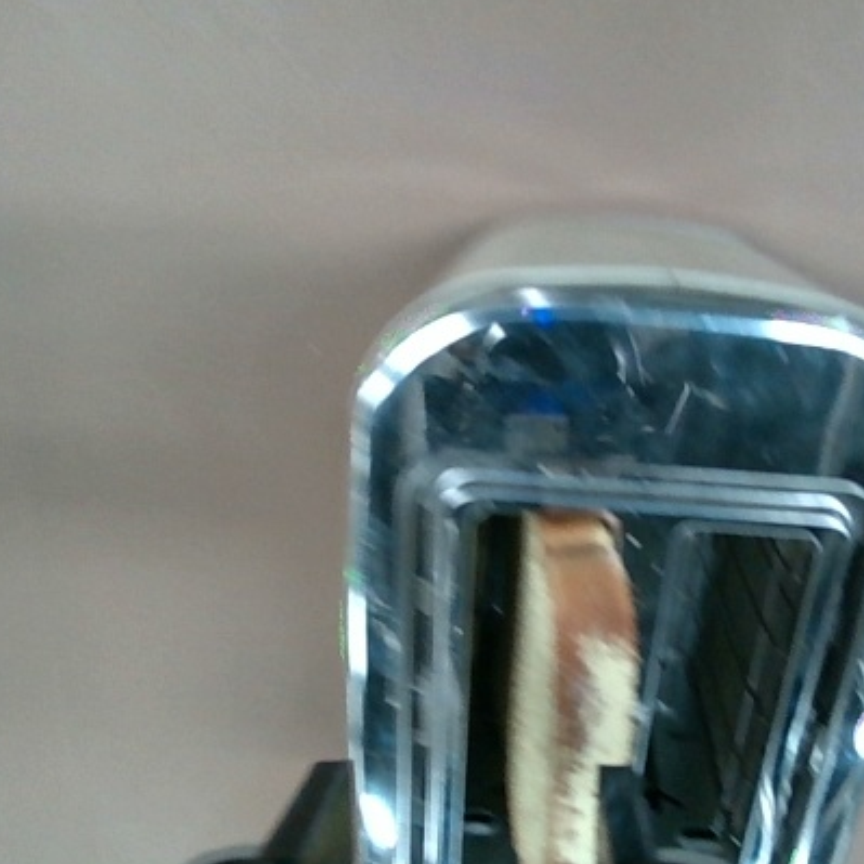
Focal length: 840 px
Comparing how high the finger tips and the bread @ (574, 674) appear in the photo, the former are lower.
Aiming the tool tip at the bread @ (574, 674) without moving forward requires 2.0 centimeters to the right and 2.0 centimeters up.
